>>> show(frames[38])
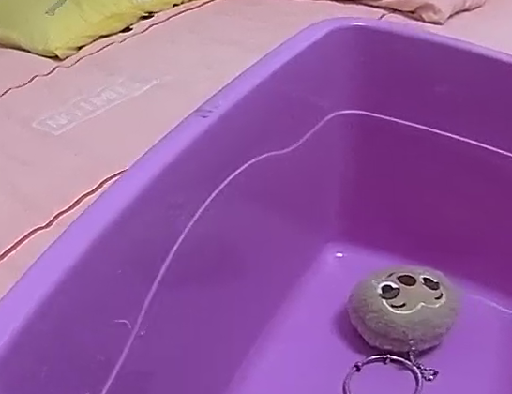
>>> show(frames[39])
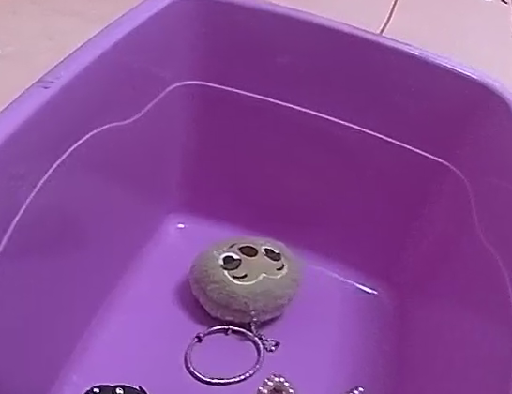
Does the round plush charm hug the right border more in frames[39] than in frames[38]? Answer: No
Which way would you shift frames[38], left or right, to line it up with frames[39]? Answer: Left
